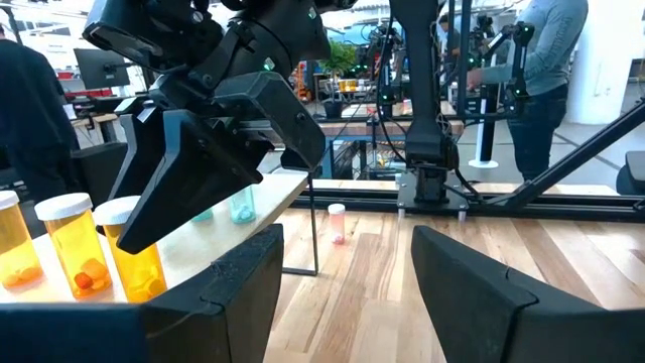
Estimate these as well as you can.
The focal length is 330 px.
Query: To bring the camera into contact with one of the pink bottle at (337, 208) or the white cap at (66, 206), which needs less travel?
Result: the white cap
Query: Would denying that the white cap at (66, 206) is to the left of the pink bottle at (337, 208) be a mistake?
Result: yes
